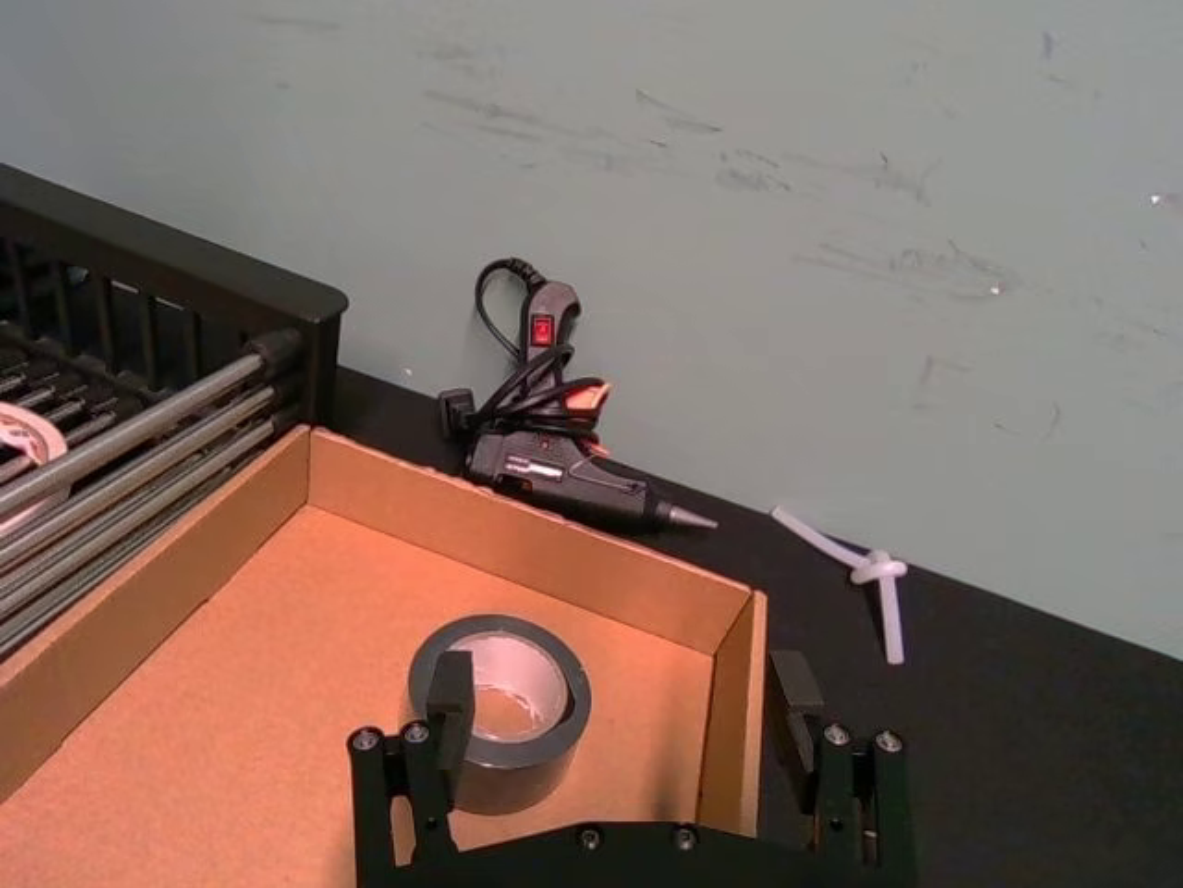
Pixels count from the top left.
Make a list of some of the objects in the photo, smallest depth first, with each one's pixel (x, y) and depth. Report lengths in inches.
- metal rod: [50, 526], 7.7 in
- metal rod: [74, 465], 7.9 in
- metal rod: [41, 574], 7.9 in
- metal rod: [26, 624], 8.0 in
- cardboard box: [189, 720], 8.9 in
- gray duct tape roll: [533, 690], 10.2 in
- metal rod: [102, 422], 12.3 in
- metal rod: [67, 409], 12.3 in
- black glue gun: [535, 439], 13.6 in

